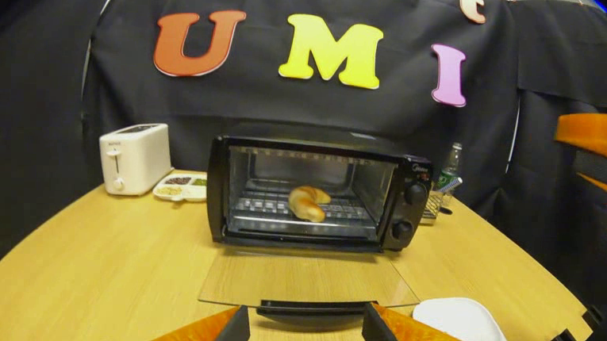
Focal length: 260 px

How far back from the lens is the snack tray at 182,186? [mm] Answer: 533 mm
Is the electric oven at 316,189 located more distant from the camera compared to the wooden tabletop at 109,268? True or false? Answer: true
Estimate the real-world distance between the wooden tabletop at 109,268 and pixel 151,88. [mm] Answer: 671 mm
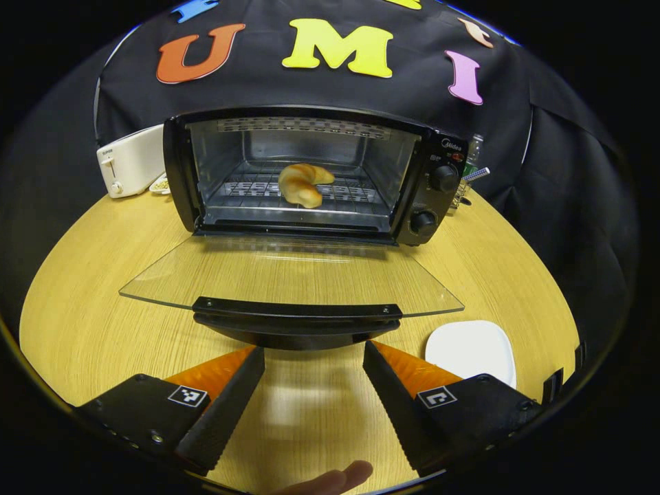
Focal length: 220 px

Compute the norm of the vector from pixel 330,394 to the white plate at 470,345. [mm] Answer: 153 mm
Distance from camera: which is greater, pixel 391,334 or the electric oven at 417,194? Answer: the electric oven at 417,194
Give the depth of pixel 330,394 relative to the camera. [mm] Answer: 142 mm
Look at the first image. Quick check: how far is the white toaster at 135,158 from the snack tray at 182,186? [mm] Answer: 135 mm
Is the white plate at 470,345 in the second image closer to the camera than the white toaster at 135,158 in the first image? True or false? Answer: true
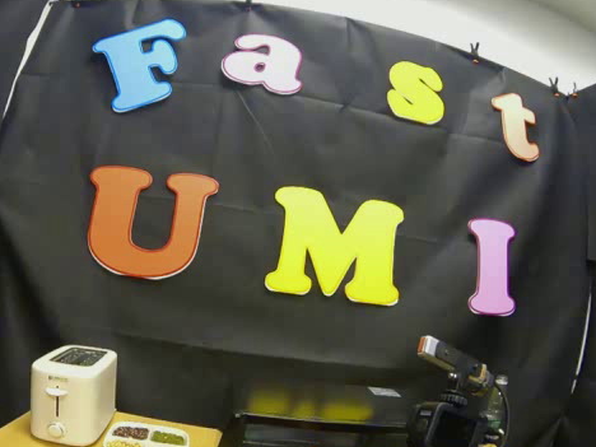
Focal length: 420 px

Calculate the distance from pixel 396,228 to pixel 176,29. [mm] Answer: 854 mm
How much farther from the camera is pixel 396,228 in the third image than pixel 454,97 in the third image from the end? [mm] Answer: 208 mm
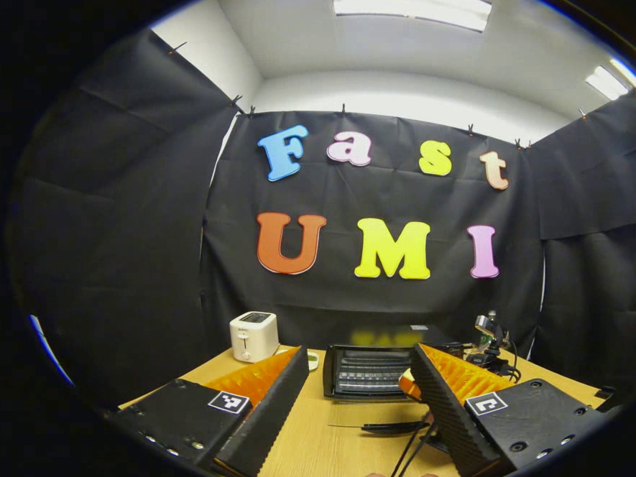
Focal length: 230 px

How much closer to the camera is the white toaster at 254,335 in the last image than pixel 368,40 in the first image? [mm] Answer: 115 mm
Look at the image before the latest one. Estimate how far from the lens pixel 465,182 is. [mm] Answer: 1050 mm
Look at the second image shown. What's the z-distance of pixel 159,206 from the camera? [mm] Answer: 310 mm
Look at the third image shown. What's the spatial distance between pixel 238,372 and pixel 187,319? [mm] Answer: 178 mm
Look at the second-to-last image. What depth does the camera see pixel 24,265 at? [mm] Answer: 760 mm
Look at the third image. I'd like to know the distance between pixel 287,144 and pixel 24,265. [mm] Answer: 702 mm
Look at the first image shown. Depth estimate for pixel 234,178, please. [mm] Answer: 380 mm
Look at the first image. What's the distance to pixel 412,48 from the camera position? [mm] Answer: 732 mm
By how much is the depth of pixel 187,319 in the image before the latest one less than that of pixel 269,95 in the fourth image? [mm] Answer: 513 mm
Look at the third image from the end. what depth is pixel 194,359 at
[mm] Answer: 143 mm
